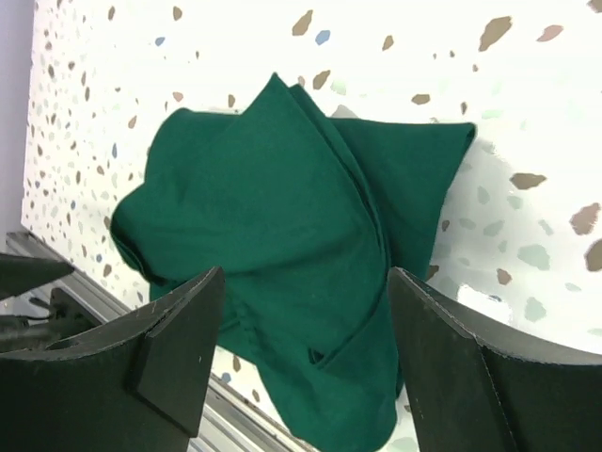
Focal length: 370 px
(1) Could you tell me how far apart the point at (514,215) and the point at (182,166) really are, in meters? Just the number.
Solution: 0.247
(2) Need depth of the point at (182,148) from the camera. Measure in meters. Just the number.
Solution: 0.322
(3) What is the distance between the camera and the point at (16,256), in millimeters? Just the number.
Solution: 276
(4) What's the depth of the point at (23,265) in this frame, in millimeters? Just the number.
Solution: 278
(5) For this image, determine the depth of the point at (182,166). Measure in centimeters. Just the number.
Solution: 29.7
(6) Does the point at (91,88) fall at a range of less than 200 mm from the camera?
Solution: No
